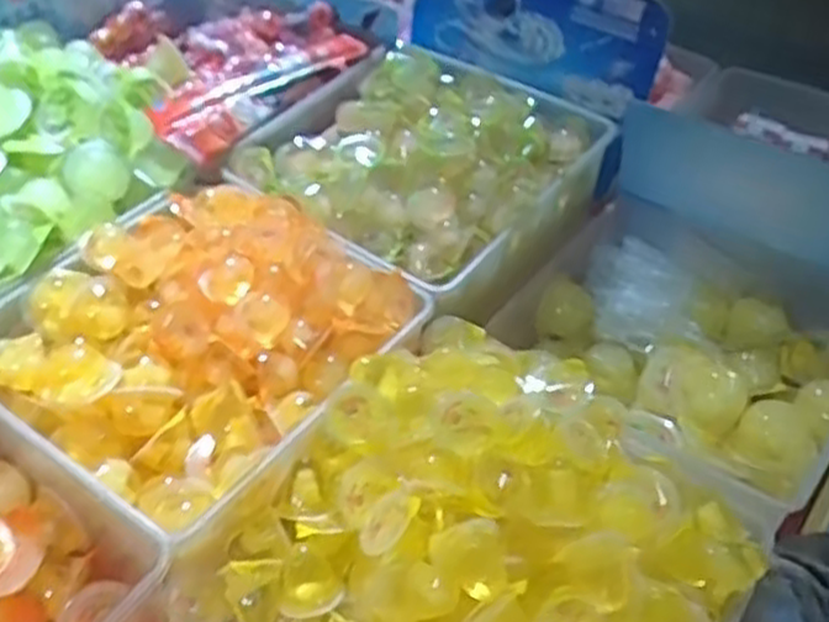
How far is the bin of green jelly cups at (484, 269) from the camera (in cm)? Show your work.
Endpoints: (354, 67), (547, 260)
Physical size ≈ 27.0 cm
Size in the image = √((547 − 354)² + (260 − 67)²) = 273 px
Focal length ≈ 880 px
Distance = focal length × physical size ÷ size in the image = 880 × 27.0 ÷ 273 = 87.0 cm
